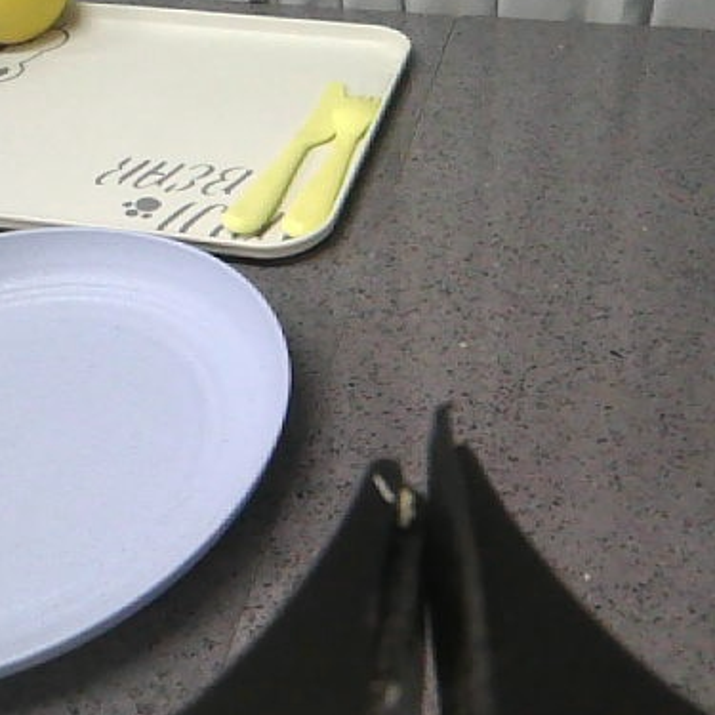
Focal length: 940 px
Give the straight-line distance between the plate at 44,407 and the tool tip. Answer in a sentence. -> The fingertips are 31.6 centimeters from the plate at 44,407.
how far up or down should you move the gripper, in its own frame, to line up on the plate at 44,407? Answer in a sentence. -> For the arm to point straight at the plate at 44,407, its up/down shift in the gripper frame is 12.0 centimeters down.
